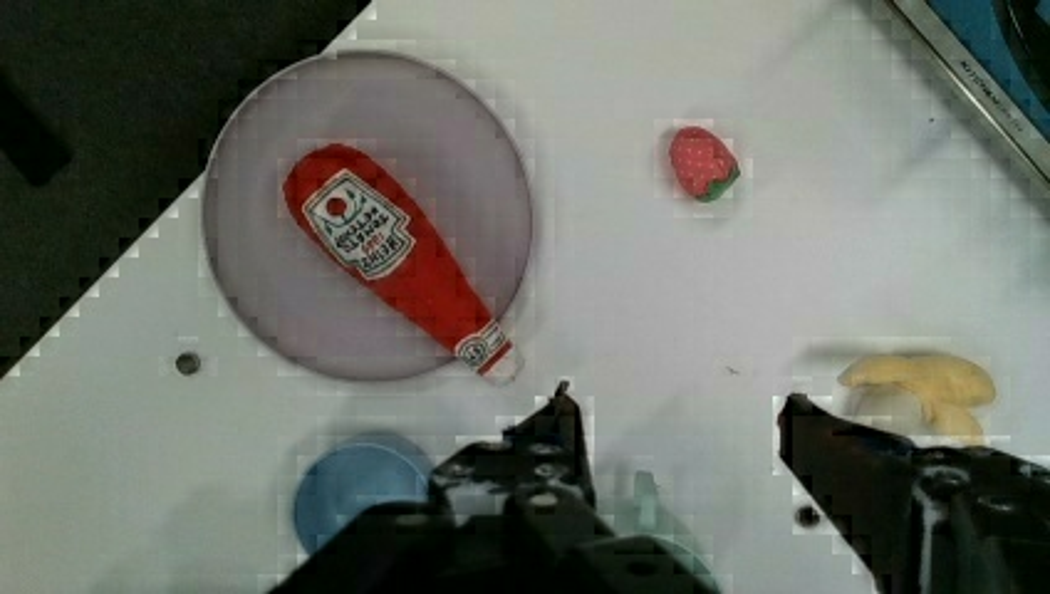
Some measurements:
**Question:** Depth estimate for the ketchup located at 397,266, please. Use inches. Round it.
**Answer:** about 21 inches

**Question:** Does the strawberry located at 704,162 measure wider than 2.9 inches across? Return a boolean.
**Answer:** false

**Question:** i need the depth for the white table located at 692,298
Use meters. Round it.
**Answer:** about 0.59 meters

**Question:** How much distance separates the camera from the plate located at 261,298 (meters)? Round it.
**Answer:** about 0.56 meters

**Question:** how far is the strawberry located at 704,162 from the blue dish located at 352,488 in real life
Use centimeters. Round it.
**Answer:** about 35 centimeters

